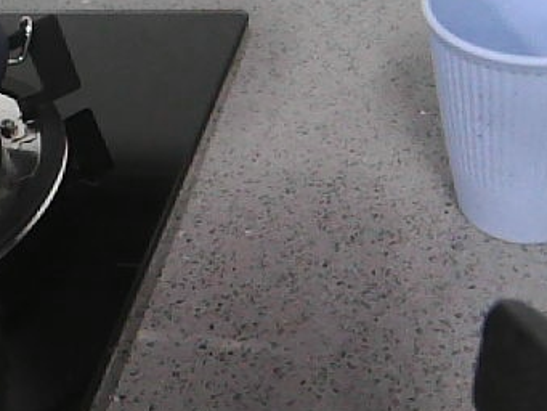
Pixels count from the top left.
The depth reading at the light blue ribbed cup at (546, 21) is 31.7 cm.
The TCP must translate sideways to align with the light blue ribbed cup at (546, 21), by 12.1 cm right.
